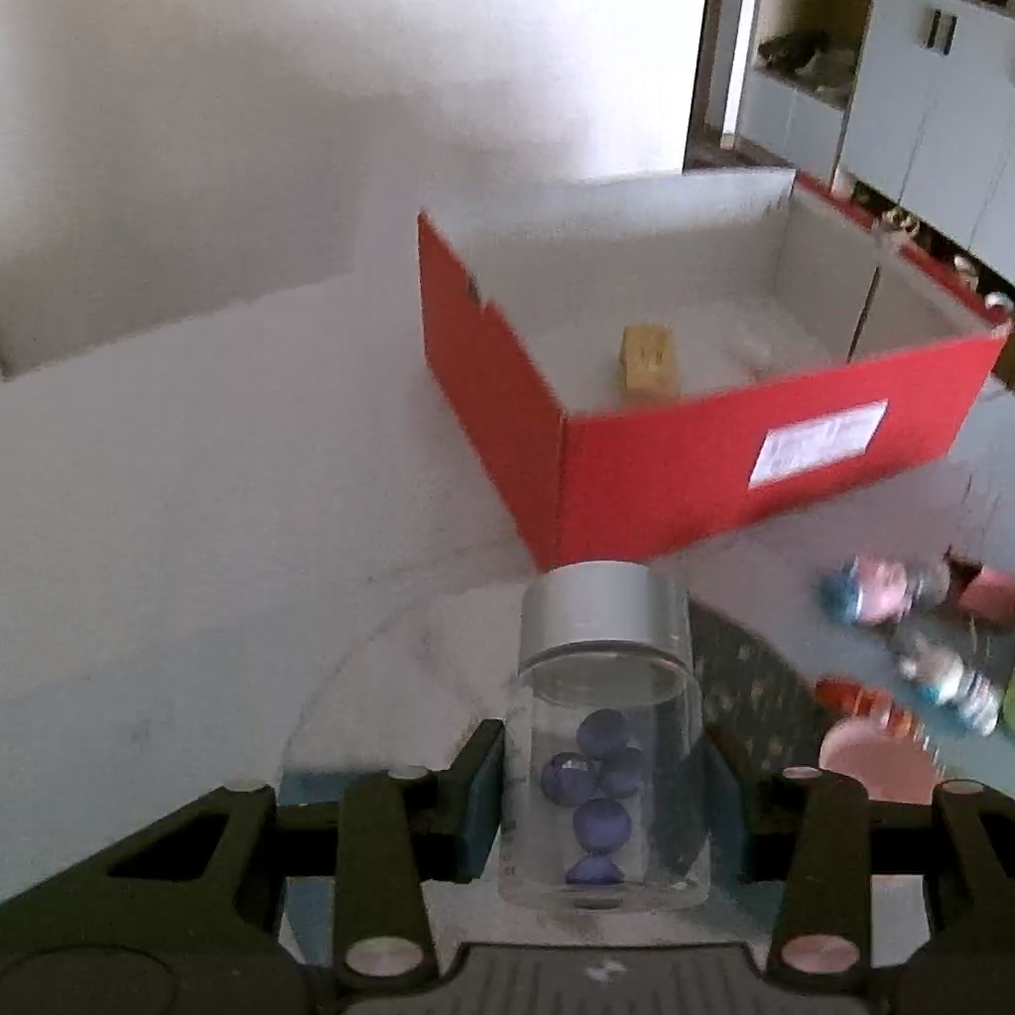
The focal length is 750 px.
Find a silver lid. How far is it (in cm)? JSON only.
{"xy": [591, 603], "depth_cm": 14.1}
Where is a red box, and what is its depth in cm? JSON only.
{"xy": [757, 272], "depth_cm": 53.7}
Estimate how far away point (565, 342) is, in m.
0.489
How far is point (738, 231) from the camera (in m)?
0.499
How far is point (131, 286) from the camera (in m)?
0.983
